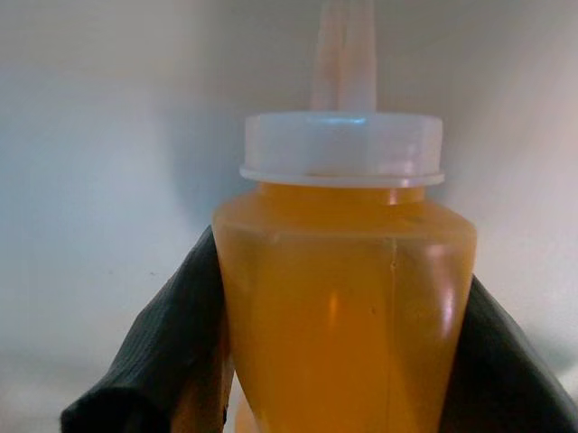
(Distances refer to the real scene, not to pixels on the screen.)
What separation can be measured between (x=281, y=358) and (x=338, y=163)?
3.6 centimetres

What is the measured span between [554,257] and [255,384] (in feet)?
0.305

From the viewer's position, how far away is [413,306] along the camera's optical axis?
6.1 cm

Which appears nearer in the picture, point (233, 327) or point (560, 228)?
point (233, 327)

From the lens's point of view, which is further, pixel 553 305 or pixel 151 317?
pixel 553 305

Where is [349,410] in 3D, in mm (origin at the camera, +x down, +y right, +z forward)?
(36, 11, 65)

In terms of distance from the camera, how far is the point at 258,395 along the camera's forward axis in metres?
0.070

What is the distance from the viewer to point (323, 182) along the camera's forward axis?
6.2 cm

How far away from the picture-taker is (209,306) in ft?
0.215

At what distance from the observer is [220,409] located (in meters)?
0.072

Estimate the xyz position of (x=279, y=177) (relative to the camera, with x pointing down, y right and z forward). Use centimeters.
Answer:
(-0.6, -0.1, 6.6)

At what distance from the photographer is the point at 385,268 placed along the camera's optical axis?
2.41 inches

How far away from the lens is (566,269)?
10.6 cm

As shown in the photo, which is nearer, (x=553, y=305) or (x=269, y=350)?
(x=269, y=350)

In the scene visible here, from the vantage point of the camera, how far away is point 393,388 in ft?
0.207

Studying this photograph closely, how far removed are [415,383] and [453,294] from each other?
0.67 inches

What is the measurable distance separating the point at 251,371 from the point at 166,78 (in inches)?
2.76

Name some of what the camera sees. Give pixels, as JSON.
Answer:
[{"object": "orange bottle", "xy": [343, 298]}]
